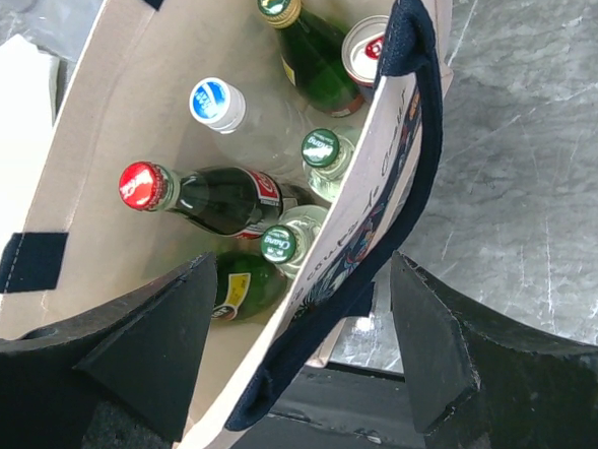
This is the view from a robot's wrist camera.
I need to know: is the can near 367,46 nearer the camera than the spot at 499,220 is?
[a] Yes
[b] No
a
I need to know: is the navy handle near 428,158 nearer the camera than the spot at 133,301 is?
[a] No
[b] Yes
a
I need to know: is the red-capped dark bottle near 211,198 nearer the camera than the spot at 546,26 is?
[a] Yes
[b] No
a
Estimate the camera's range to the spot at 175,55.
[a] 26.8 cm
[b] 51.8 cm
a
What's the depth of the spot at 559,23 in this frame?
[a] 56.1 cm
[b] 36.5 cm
b
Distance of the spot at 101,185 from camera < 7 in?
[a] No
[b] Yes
a
